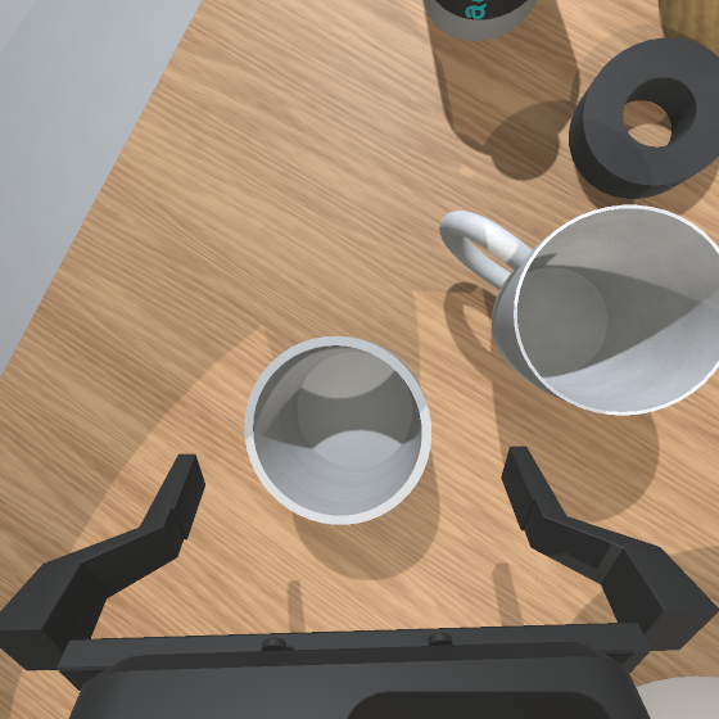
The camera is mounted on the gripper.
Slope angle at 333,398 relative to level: 0 deg
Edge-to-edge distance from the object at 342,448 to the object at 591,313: 3.9cm
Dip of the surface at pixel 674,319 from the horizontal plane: 87 deg
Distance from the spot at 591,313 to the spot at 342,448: 15.1cm
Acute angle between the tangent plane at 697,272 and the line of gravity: 1 deg
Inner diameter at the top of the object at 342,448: 7.2cm
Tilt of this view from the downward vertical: 8 deg
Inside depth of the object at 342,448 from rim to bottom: 5.6cm
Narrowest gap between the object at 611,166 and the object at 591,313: 4.0cm
